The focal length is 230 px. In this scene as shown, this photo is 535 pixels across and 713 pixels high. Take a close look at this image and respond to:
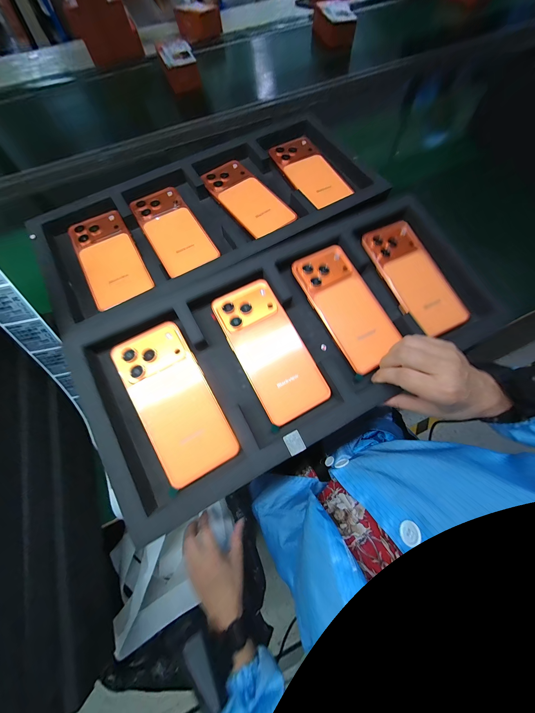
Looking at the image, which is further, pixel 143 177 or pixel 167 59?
pixel 167 59

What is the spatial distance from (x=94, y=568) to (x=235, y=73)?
1.933 m

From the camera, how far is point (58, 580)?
0.874 feet

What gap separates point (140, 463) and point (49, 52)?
1.444m

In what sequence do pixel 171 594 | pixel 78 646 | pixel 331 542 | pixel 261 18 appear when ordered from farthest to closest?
pixel 261 18 > pixel 171 594 > pixel 78 646 > pixel 331 542

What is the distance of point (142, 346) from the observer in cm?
25.5

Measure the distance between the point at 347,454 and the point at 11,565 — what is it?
1.460 feet

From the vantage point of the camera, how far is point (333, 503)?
278 mm

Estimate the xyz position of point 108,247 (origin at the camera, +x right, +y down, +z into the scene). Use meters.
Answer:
(-0.221, -0.152, 0.324)

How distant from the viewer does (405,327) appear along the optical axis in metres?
0.278

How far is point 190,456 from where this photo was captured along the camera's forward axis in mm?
236

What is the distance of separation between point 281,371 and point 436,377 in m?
0.151

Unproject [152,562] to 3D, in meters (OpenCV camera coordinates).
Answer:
(-0.198, 0.353, 0.397)

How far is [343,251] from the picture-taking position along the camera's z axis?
30.6cm

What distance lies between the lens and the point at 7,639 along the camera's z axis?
8.50 inches

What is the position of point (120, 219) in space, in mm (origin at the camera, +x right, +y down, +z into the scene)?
(-215, -200, 339)

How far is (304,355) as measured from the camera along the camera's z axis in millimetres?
268

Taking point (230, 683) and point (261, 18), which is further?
point (261, 18)

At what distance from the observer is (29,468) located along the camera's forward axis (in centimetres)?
28.0

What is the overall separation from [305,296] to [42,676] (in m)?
0.478

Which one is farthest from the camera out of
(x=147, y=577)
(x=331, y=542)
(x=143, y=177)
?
(x=147, y=577)

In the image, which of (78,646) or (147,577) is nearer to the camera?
(78,646)

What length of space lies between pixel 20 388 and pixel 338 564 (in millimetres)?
419
